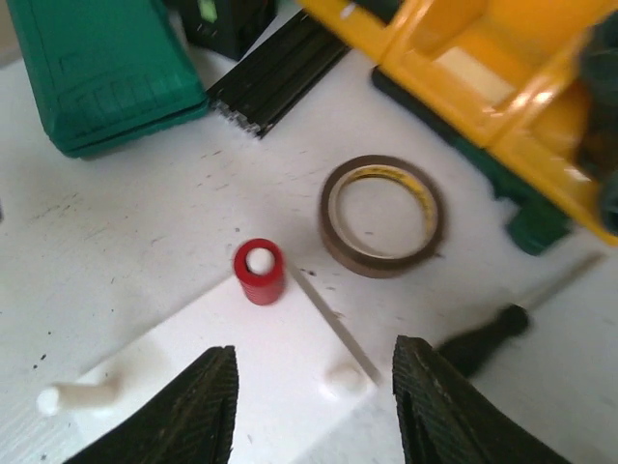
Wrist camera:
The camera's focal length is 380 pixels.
Question: What is the depth value of the point at 239,60?
[A] 0.679 meters
[B] 0.358 meters
Answer: [B] 0.358 meters

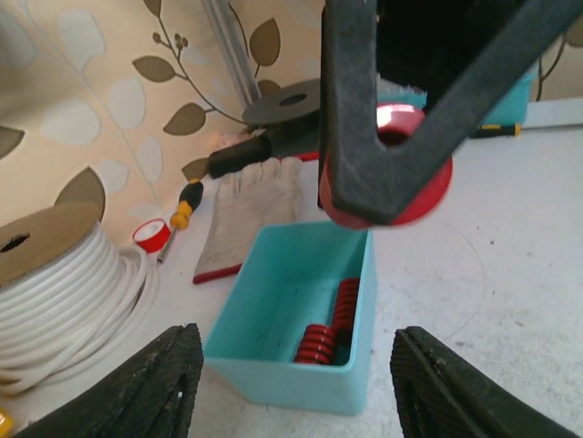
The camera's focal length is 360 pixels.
Question: What is the depth value of the point at 158,277?
[A] 0.976 meters
[B] 0.446 meters
[C] 0.204 meters
[D] 2.136 meters
Answer: [B] 0.446 meters

